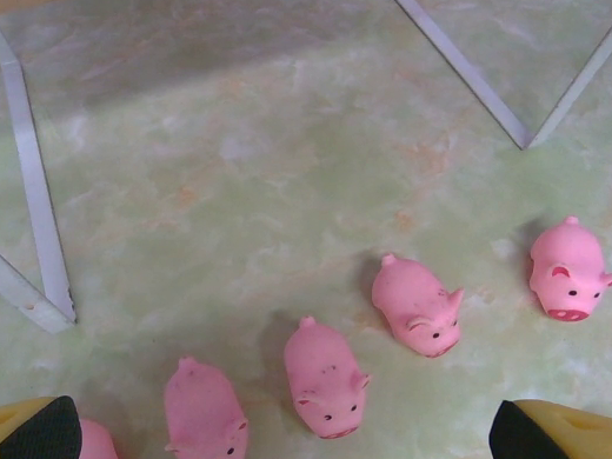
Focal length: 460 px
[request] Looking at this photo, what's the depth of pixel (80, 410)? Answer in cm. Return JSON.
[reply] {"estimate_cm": 19.7}
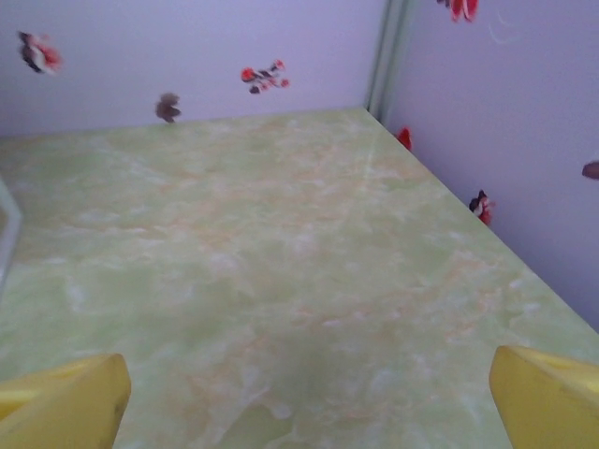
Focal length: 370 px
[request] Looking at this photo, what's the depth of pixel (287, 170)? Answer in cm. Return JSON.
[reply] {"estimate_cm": 43.8}
